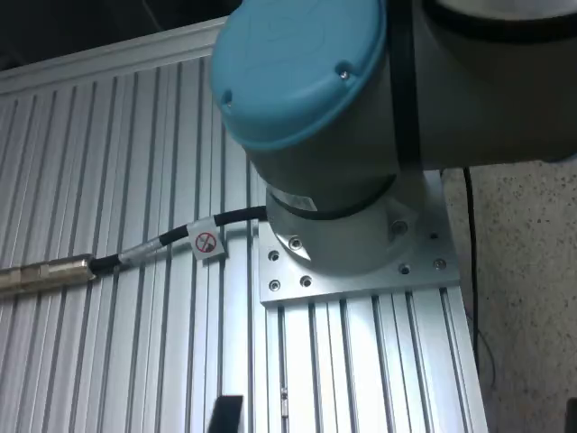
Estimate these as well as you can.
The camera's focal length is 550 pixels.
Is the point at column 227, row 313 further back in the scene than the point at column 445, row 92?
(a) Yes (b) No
(a) Yes
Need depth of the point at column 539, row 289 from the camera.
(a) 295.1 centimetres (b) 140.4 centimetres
(b) 140.4 centimetres
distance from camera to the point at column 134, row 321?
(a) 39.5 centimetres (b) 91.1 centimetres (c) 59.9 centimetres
(c) 59.9 centimetres
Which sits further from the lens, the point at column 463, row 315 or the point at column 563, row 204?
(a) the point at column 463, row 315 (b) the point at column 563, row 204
(b) the point at column 563, row 204
